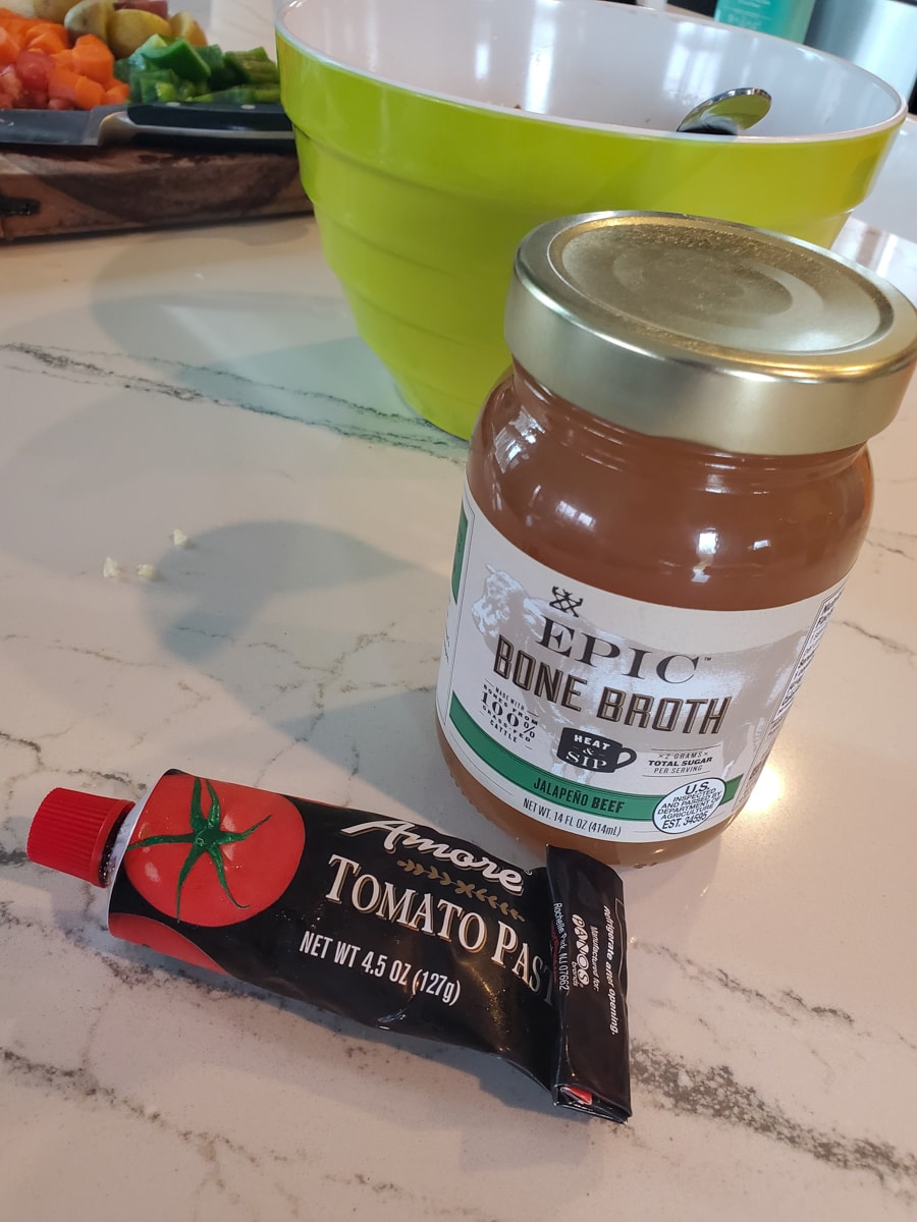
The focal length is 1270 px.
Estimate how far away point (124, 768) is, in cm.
33.3
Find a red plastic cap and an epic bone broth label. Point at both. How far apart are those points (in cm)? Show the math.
Red plastic cap: at (74, 832), depth: about 28.5 cm
Epic bone broth label: at (609, 691), depth: about 27.5 cm
Gap across the image: about 12.3 cm
Depth gap = 28.5 - 27.5 = 1.0 cm
Distance = sqrt(gap across the image^2 + depth gap^2) = sqrt(12.3^2 + 1.0^2) = 12.3 cm
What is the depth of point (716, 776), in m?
0.296
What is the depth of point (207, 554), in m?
0.409
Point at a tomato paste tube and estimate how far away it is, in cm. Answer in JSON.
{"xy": [369, 923], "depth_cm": 27.8}
